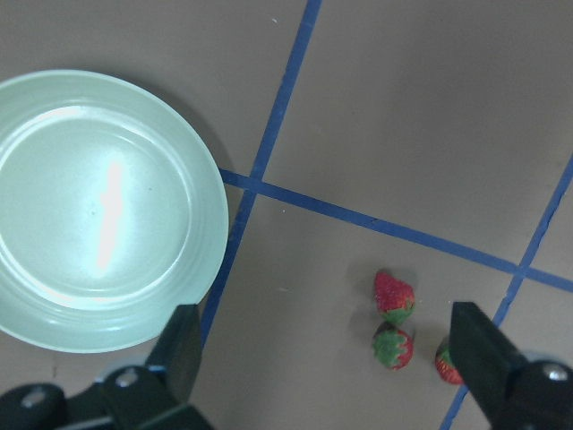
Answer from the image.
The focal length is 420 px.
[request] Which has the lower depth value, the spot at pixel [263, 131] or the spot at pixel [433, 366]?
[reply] the spot at pixel [263, 131]
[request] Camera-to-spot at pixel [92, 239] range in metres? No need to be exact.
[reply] 0.30 metres
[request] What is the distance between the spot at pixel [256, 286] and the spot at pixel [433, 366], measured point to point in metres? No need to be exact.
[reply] 0.17 metres
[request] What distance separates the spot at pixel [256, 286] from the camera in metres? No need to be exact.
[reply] 0.33 metres
